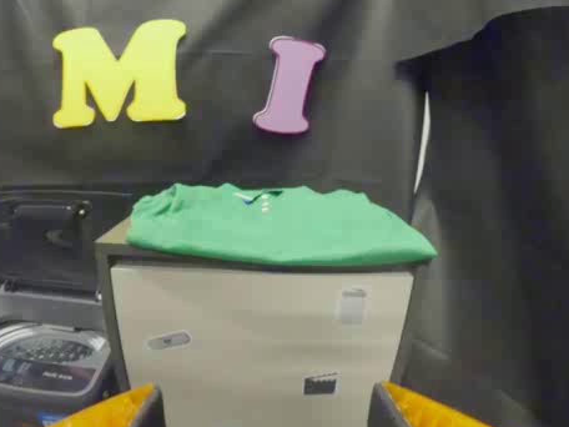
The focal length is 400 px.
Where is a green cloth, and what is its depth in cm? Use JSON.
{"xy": [303, 227], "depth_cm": 49.5}
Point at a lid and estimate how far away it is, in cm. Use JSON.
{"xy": [43, 221], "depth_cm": 68.5}
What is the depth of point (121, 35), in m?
0.852
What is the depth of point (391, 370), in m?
0.493
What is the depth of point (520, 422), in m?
0.577
